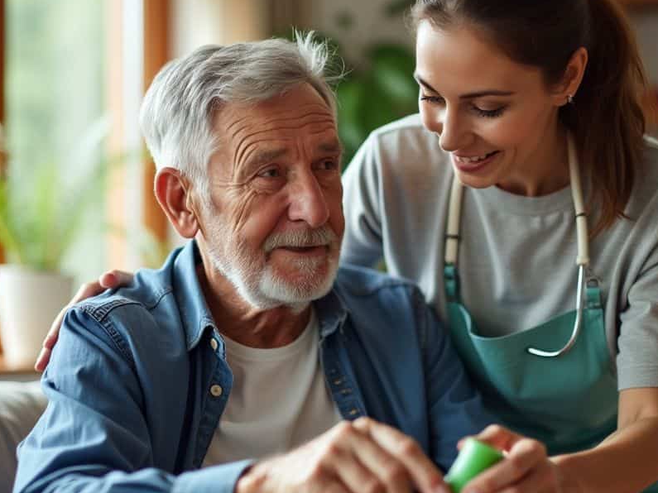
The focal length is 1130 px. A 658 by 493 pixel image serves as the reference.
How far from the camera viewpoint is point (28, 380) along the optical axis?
373 centimetres

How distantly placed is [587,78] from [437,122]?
29 centimetres

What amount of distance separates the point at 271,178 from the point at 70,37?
2.99 m

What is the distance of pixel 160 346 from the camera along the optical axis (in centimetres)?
153

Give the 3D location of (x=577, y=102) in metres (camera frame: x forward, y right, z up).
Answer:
(1.73, 0.38, 0.22)

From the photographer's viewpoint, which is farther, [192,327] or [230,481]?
[192,327]

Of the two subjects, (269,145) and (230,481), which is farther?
(269,145)

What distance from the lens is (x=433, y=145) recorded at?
71.8 inches

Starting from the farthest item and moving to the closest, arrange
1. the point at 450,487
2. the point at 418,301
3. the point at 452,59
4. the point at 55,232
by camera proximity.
the point at 55,232 → the point at 418,301 → the point at 452,59 → the point at 450,487

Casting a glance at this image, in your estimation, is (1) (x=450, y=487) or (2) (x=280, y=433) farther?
(2) (x=280, y=433)

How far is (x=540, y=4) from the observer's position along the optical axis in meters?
1.54

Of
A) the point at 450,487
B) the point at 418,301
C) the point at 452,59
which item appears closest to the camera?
the point at 450,487

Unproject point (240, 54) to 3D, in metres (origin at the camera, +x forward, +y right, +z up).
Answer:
(1.61, -0.12, 0.27)

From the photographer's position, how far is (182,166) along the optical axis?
5.43 ft

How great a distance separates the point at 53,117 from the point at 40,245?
28.7 inches

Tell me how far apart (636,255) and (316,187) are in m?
0.48

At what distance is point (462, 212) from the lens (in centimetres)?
179

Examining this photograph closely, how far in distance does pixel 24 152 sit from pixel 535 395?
115 inches

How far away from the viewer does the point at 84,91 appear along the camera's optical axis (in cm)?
442

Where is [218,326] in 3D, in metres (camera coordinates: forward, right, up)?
(1.68, -0.16, -0.12)

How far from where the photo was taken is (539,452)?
115 centimetres

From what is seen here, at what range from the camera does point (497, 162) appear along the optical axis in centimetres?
159

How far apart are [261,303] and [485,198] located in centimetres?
40
